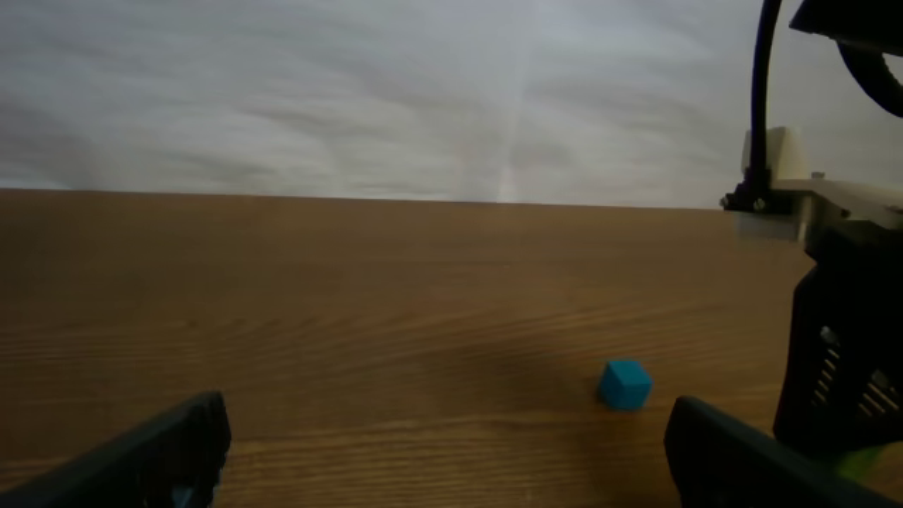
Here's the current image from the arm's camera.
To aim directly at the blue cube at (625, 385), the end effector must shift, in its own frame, down.
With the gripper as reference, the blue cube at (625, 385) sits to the right.
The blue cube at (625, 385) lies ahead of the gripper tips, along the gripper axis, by 7.7in.
